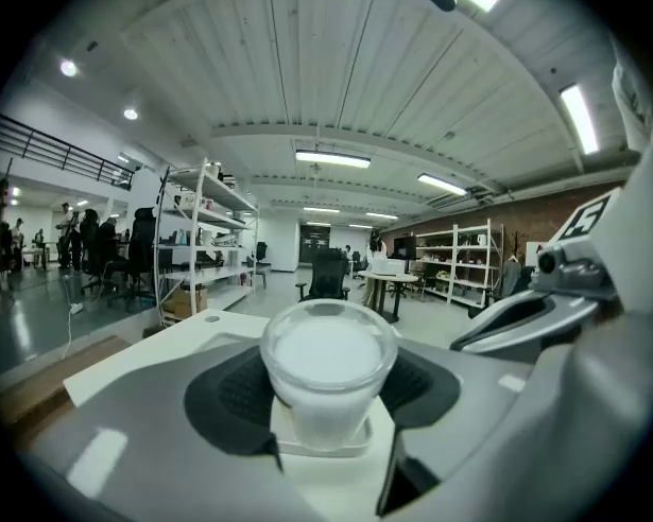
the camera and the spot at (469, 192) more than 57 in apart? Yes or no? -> yes
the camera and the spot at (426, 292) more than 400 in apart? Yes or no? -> no
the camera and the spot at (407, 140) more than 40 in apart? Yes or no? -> yes
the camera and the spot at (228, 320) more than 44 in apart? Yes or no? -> no
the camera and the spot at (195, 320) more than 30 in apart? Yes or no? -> no
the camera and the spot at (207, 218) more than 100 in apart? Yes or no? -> no
